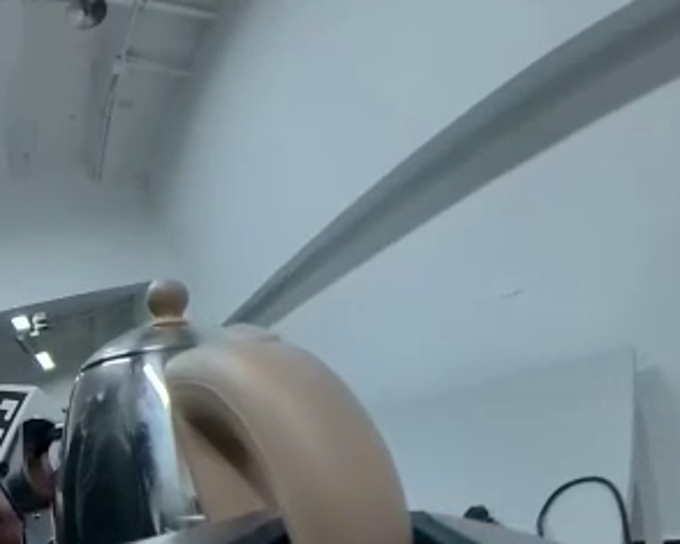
point [412, 336] camera distance (feet):
4
point [348, 153] camera distance (feet):
4
point [466, 116] camera distance (feet):
3
point [447, 228] camera distance (feet):
4
point [250, 170] camera distance (feet):
6
point [290, 318] camera distance (feet):
6
point [105, 288] depth value (feet):
8
